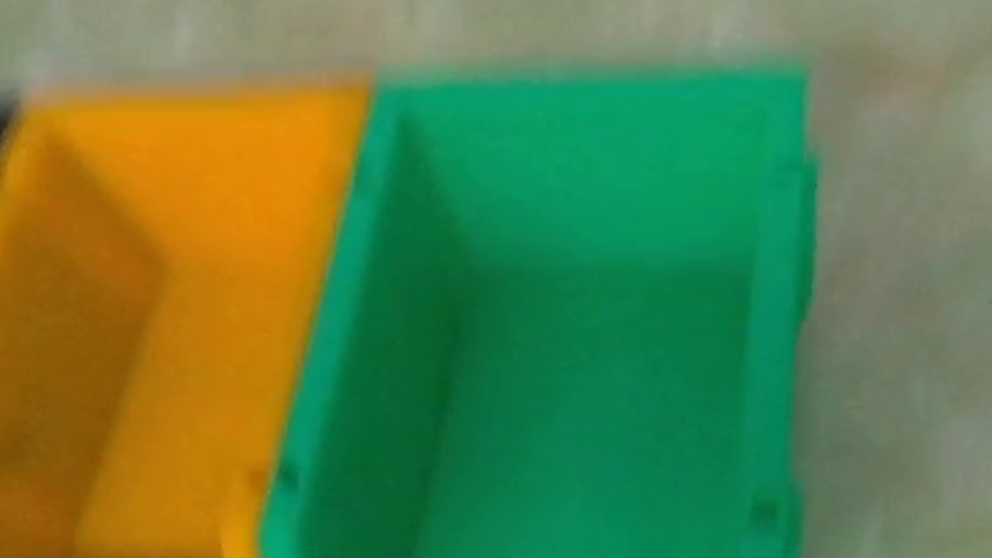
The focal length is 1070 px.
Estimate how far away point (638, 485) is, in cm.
31.7
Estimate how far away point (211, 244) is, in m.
0.377
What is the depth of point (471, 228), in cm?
34.8
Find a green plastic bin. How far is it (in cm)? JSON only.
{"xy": [531, 529], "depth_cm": 32.0}
